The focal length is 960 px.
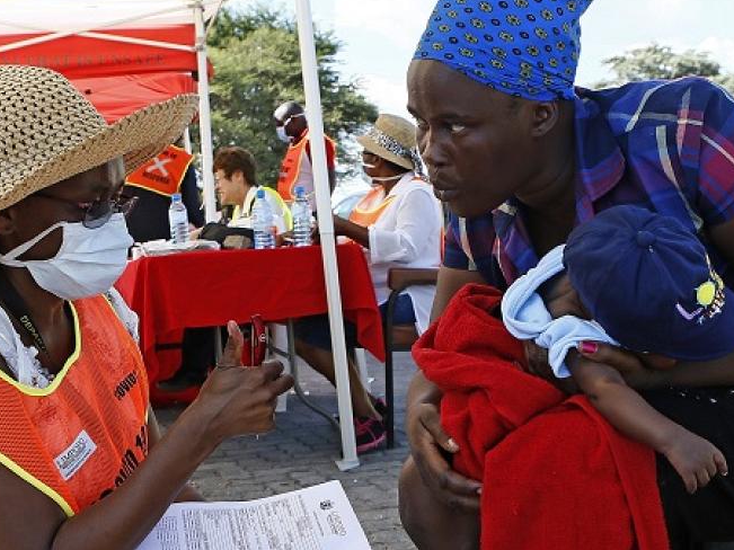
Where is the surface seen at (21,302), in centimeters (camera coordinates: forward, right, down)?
(180, -65, 5)

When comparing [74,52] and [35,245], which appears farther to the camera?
[74,52]

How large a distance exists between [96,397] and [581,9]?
1.17m

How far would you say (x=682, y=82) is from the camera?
5.49 ft

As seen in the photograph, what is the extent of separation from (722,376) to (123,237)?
1.11 metres

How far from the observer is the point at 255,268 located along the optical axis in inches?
192

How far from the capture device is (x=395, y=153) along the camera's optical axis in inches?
213

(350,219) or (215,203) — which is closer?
(350,219)

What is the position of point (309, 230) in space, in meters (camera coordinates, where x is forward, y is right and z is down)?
(5.24, -0.31, -0.24)

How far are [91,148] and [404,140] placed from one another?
148 inches

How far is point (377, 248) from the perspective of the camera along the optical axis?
5066 millimetres

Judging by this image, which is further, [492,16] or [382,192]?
[382,192]

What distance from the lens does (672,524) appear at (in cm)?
155

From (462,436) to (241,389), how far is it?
0.39 meters

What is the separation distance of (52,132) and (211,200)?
731 centimetres

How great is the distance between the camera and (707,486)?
59.7 inches

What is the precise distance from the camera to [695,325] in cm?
141

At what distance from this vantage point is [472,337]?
1644 millimetres

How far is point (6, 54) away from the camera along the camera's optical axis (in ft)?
25.5

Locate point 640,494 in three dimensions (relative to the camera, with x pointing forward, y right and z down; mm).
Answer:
(1441, 410, 328)

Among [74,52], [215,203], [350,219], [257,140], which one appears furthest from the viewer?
[257,140]

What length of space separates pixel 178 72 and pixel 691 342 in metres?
7.46

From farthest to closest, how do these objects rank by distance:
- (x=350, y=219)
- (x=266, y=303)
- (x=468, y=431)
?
(x=350, y=219) > (x=266, y=303) > (x=468, y=431)
